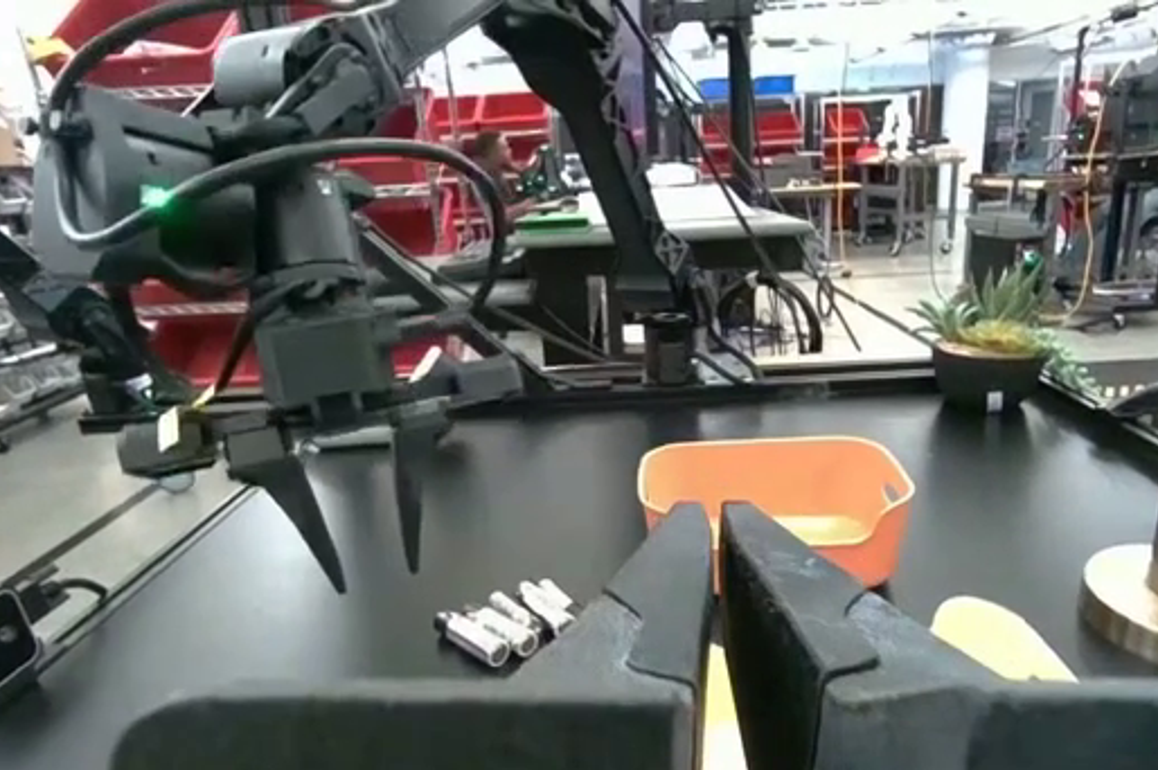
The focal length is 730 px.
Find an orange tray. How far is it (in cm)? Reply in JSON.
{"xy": [825, 482], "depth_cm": 51.7}
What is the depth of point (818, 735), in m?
0.061
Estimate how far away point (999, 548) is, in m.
0.480
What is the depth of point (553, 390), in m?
0.833
